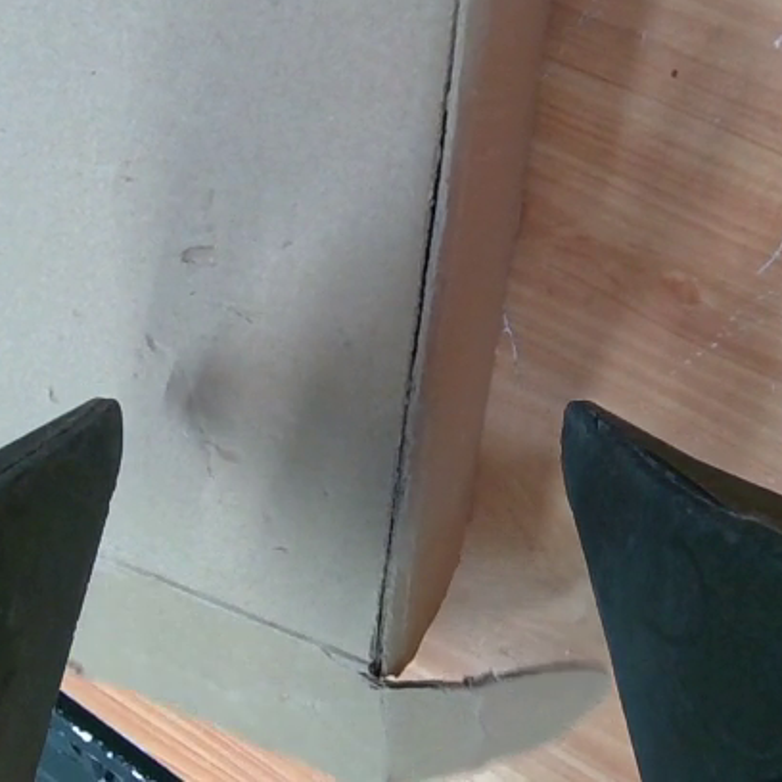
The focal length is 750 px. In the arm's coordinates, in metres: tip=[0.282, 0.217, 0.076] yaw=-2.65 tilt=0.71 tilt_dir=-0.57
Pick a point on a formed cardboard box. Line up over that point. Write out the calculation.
Formed cardboard box: at (165, 138)
Spot straight below the gripper: (313, 415)
Offset right in the picture ≈ -0.029 m
Offset up in the picture ≈ 0.053 m
Picture right, in the arm's axes = (cos(yaw), sin(yaw)) = (cos(-2.65), sin(-2.65)) = (-0.882, -0.472)
Picture up, in the arm's axes = (-sin(yaw), cos(yaw)) = (0.472, -0.882)
Move = offset right * picture right + offset up * picture up = -0.029 * (-0.882, -0.472) + 0.053 * (0.472, -0.882) = (0.051, -0.033) m
Target = tip + move = (0.282, 0.217) + (0.051, -0.033) = (0.333, 0.184) m
Length of the move = sqrt(0.051^2 + (-0.033)^2) = 0.061 m
Lined up before the move (within 0.02 m)? 0.061 >= 0.02, so no
